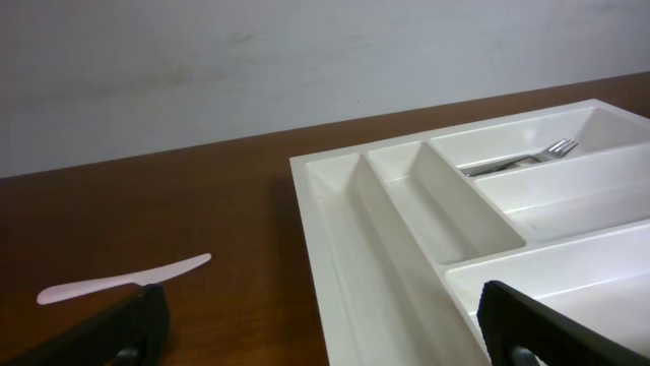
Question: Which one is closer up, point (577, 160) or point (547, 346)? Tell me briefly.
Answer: The closer one is point (547, 346).

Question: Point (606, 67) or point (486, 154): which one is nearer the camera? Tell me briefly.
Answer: The nearer one is point (486, 154).

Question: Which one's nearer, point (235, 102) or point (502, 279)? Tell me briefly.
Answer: Looks like point (502, 279).

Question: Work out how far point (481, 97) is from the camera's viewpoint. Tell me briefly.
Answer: I'd say 0.637 meters.

